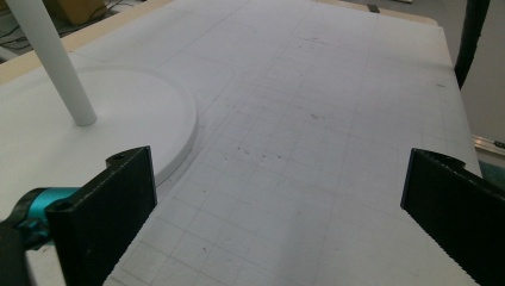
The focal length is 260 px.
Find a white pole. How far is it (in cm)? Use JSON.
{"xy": [51, 66], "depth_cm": 19.9}
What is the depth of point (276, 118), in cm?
28.2
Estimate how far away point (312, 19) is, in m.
0.491
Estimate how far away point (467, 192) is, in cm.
6.4
